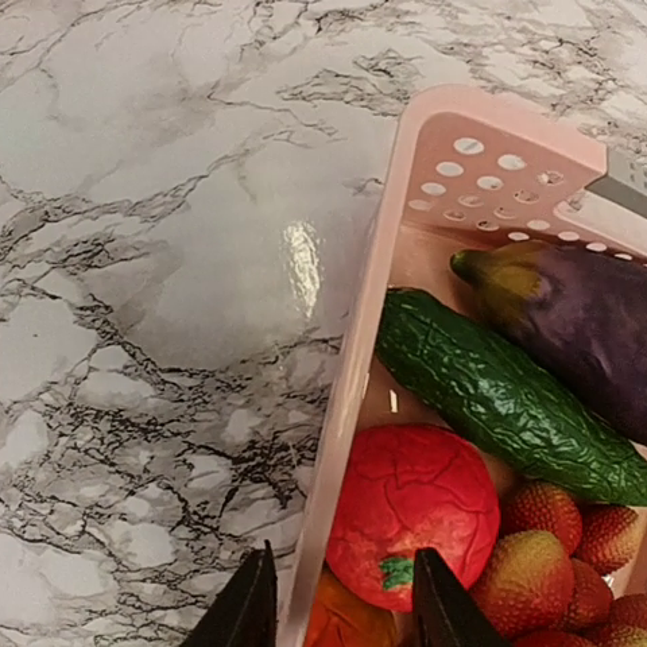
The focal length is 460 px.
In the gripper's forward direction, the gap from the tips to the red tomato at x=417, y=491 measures 3.0 cm.
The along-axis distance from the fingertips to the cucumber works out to 6.0 cm.
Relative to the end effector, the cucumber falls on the right.
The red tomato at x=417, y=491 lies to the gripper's right.
